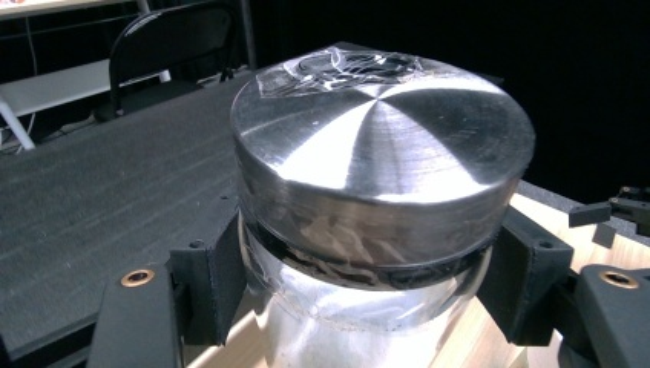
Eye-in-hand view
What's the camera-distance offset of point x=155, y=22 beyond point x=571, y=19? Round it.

24 centimetres

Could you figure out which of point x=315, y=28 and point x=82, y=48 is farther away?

point x=82, y=48

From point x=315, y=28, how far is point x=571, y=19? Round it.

72 centimetres

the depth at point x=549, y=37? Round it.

63 centimetres

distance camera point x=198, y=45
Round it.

96 centimetres

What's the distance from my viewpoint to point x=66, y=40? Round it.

155 centimetres

